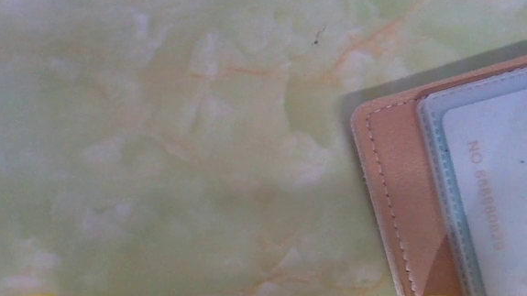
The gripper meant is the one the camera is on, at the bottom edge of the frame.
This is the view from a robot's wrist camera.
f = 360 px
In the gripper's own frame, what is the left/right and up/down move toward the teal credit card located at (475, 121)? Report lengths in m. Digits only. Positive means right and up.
(0.059, 0.042)
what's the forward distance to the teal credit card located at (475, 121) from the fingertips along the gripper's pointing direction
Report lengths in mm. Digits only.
17
